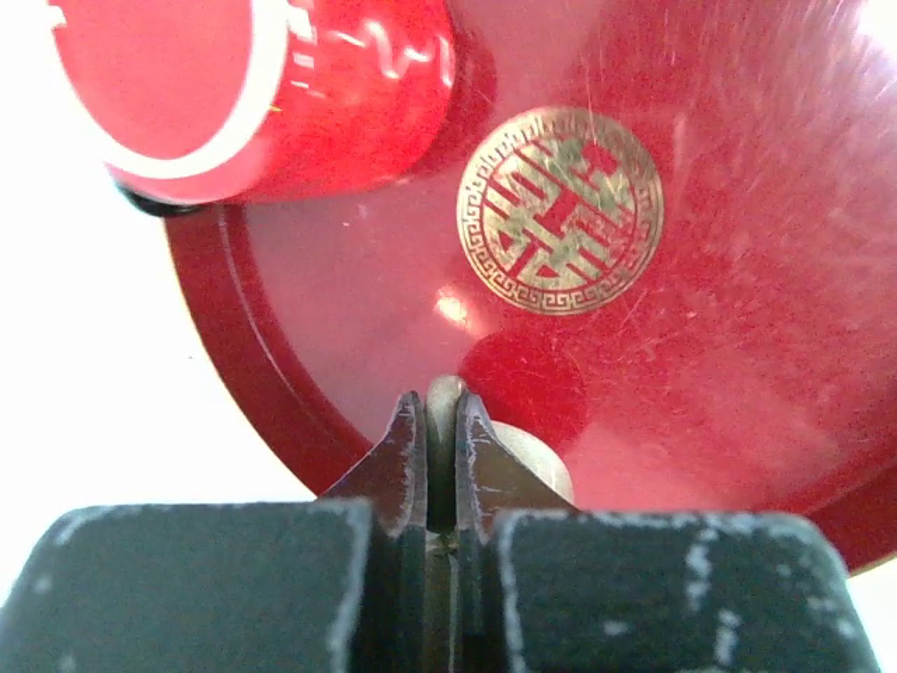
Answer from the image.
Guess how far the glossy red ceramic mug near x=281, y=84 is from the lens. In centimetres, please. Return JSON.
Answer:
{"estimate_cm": 11.5}
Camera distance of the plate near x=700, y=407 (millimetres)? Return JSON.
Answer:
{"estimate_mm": 197}
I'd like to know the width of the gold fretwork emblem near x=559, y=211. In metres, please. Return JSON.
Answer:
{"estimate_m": 0.071}
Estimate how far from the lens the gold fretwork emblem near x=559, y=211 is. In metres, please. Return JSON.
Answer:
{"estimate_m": 0.190}
